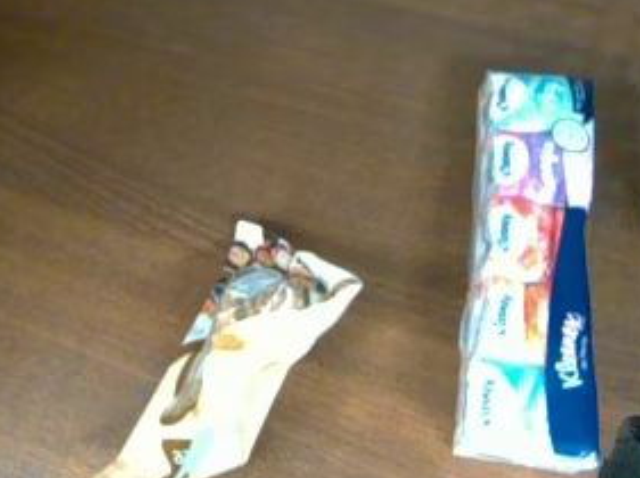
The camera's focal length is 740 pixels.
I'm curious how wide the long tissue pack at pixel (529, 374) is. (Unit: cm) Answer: 6.7 cm
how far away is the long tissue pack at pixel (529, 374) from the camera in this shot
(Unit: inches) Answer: 17.1 in
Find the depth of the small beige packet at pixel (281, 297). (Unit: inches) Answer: 18.9 in
